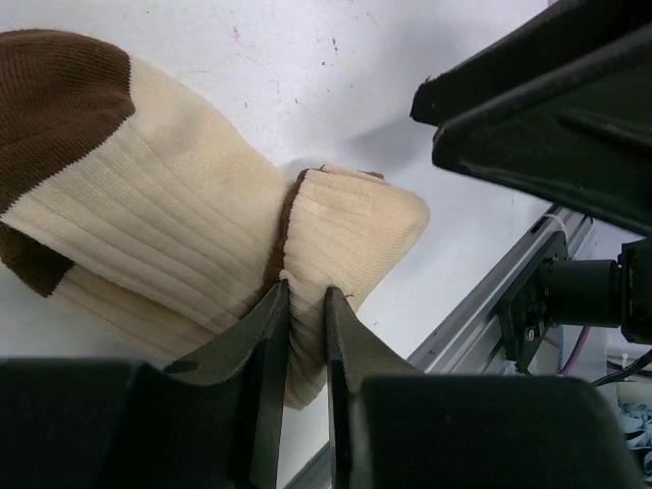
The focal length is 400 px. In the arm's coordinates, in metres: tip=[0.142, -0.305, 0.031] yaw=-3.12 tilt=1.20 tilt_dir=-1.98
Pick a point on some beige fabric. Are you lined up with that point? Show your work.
Beige fabric: at (168, 211)
Going straight down, the gripper lands at: (308, 294)
Offset right in the picture ≈ -0.051 m
Offset up in the picture ≈ 0.024 m
Picture right, in the arm's axes = (cos(yaw), sin(yaw)) = (cos(-3.12), sin(-3.12)) = (-1.000, -0.022)
Picture up, in the arm's axes = (-sin(yaw), cos(yaw)) = (0.022, -1.000)
Move = offset right × picture right + offset up × picture up = -0.051 × (-1.000, -0.022) + 0.024 × (0.022, -1.000) = (0.052, -0.023) m
Goal = tip + move = (0.142, -0.305) + (0.052, -0.023) = (0.194, -0.328) m
Distance to move = √(0.052² + (-0.023)²) = 0.057 m
Lined up (within 0.02 m)? 0.057 ≥ 0.02, so no
